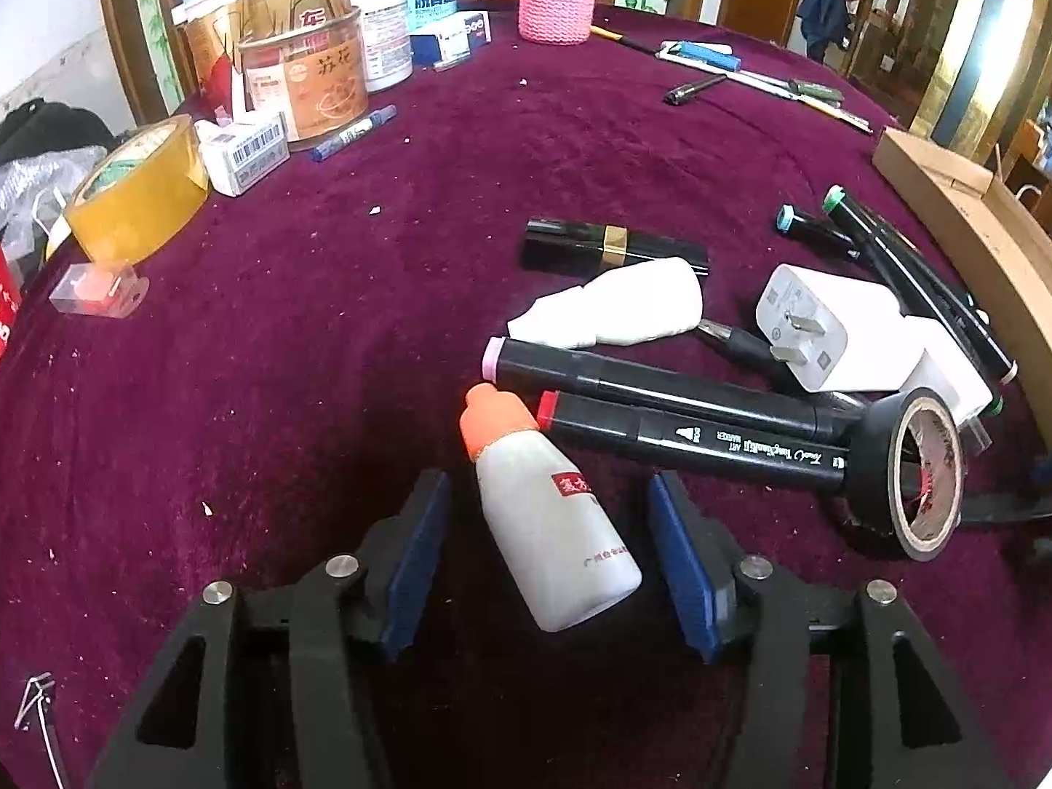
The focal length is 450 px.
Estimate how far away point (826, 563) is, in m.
0.11
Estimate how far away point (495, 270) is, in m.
0.17
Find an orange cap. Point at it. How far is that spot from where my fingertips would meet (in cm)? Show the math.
Where the fingertips would meet: pixel (548, 479), depth ≈ 13.1 cm
Orange cap: pixel (492, 415), depth ≈ 11.8 cm
Forward = object depth - fingertip depth = 11.8 - 13.1 = -1.3 cm
Right of the fingertips ≈ -1.5 cm
Down from the fingertips ≈ -2.1 cm
Distance = sqrt(forward^2 + right^2 + down^2) = sqrt((-1.3)^2 + (-1.5)^2 + (-2.1)^2) = 2.9 cm
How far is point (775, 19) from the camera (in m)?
3.27
